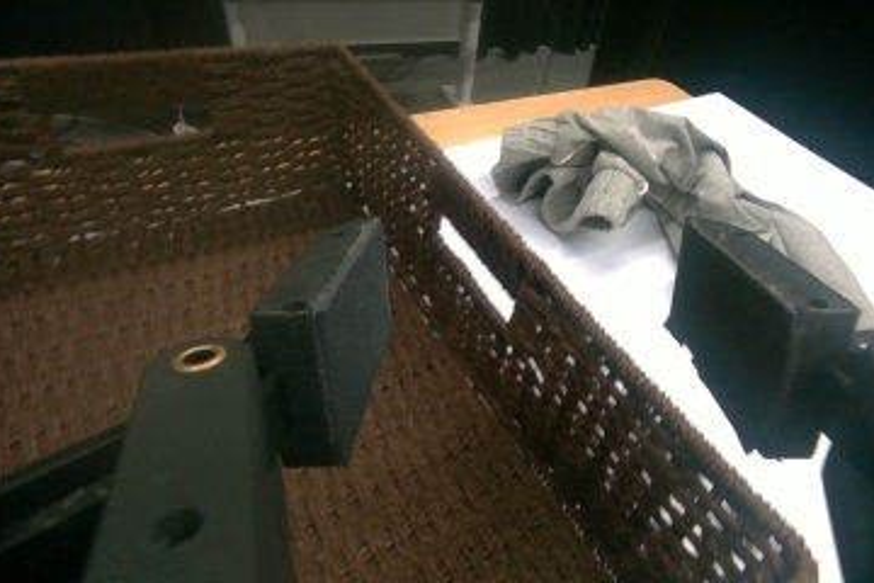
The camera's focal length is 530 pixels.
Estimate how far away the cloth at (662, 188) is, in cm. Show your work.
Physical size ≈ 25.6 cm
Edge pixels: (502, 137), (826, 240)
Apparent size = √((826 − 502)² + (240 − 137)²) = 340 px
Distance from the camera = focal length × physical size ÷ apparent size = 530 × 25.6 ÷ 340 = 39.9 cm
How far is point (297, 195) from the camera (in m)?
0.398
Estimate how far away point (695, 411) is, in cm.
33.0
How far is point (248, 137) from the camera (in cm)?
35.0
